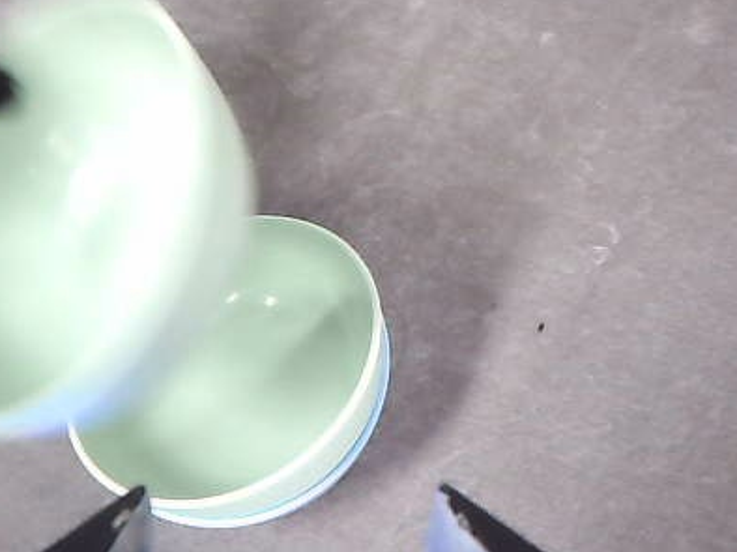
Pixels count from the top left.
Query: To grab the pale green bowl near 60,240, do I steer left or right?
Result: Left
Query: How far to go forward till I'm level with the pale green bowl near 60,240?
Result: ~17.7 cm
